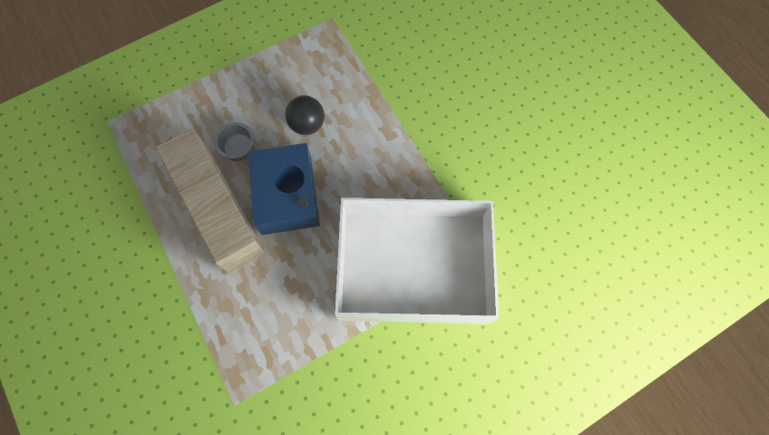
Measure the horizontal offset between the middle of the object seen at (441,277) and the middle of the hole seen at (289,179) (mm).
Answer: approx. 202 mm
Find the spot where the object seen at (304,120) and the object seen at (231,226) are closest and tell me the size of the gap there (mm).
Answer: approx. 116 mm
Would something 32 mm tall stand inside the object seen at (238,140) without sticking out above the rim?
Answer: no
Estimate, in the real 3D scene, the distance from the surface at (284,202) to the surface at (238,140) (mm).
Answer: approx. 144 mm
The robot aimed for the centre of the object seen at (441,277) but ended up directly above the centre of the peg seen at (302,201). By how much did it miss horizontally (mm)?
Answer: approx. 167 mm
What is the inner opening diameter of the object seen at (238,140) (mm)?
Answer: approx. 47 mm
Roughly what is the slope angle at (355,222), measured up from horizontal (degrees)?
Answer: approx. 0 degrees
